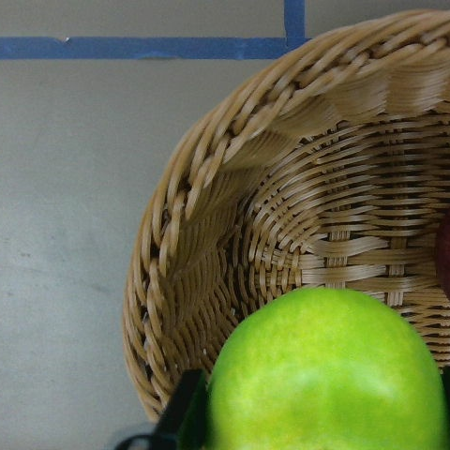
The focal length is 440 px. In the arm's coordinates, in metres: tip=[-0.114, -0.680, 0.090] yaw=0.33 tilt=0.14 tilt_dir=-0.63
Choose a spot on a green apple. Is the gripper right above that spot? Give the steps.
Green apple: pixel (315, 347)
Going straight down, the gripper lands at: (298, 294)
Offset right in the image ≈ -0.005 m, after correcting for the viewing angle (in raw pixels, the point is right of the landing spot)
Offset up in the image ≈ 0.027 m, after correcting for the viewing angle (in raw pixels, the point is below the landing spot)
Image right, in the arm's axes = (cos(yaw), sin(yaw)) = (cos(0.33), sin(0.33)) = (0.946, 0.324)
Image up, in the arm's axes = (-sin(yaw), cos(yaw)) = (-0.324, 0.946)
Move = offset right * image right + offset up * image up = -0.005 * (0.946, 0.324) + 0.027 * (-0.324, 0.946) = (-0.013, 0.024) m
New position = tip + move = (-0.114, -0.680) + (-0.013, 0.024) = (-0.127, -0.656) m
Distance to move = sqrt((-0.013)^2 + 0.024^2) = 0.027 m
Lined up (within 0.02 m)? 0.027 >= 0.02, so no
